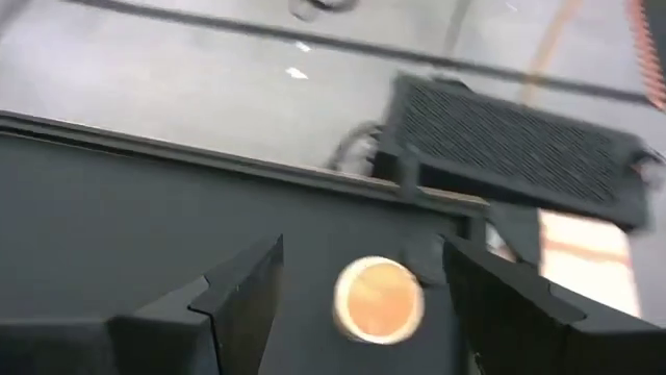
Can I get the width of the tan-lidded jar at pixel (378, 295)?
6 cm.
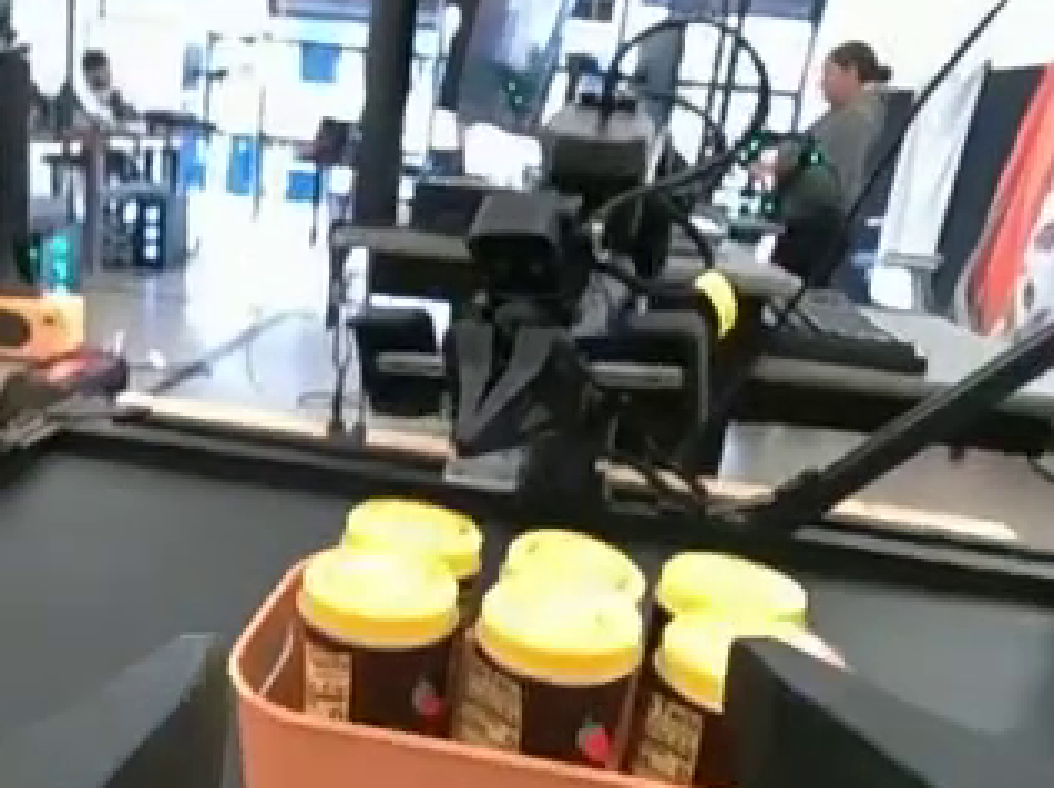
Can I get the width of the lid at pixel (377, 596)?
5 cm.
